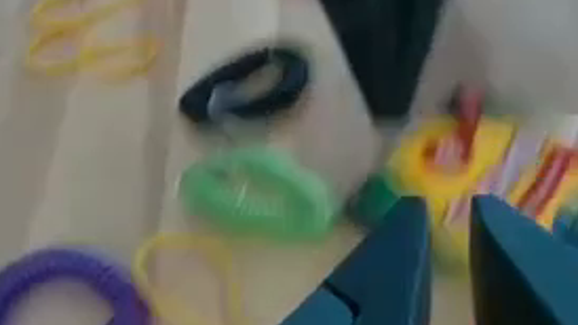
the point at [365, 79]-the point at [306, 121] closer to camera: point at [365, 79]
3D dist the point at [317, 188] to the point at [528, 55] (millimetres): 104
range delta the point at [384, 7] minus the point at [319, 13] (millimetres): -101
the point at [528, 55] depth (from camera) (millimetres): 265
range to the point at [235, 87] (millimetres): 290
